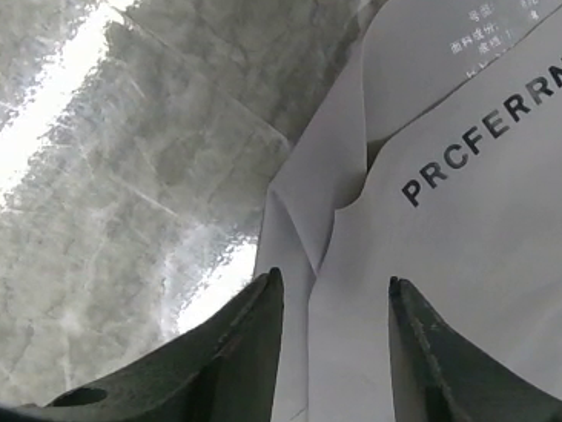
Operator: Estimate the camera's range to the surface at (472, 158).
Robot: ~0.178 m.
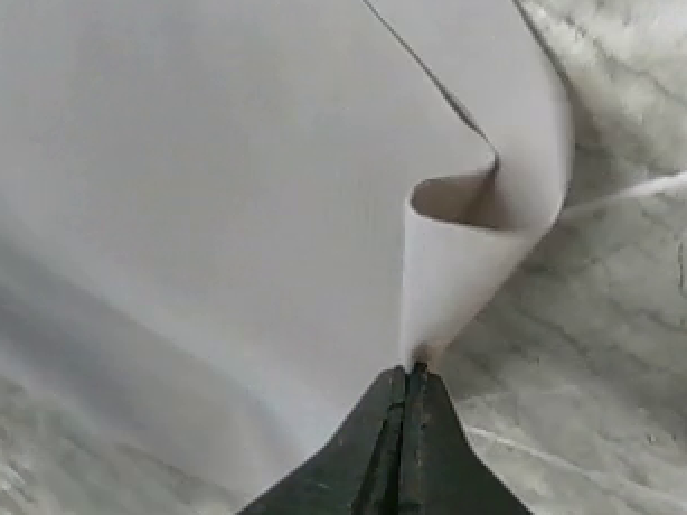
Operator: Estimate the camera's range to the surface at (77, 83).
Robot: ~0.197 m.
